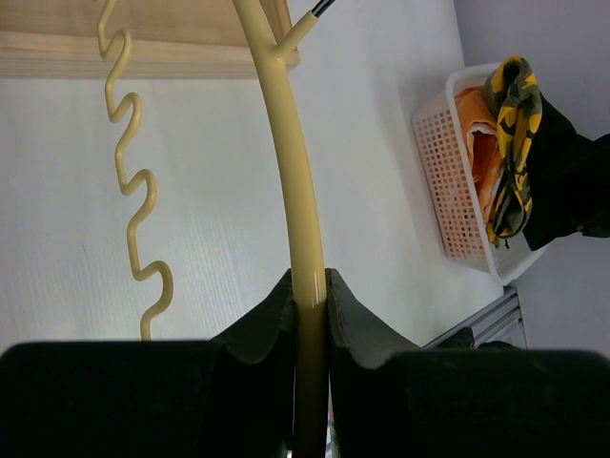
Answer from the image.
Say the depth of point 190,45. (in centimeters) 36.7 centimeters
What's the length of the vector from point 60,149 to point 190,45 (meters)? 0.157 meters
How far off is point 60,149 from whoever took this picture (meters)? 0.337 meters
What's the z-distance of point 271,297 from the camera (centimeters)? 11.2 centimeters
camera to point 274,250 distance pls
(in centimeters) 46.4 centimeters
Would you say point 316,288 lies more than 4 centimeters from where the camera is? yes
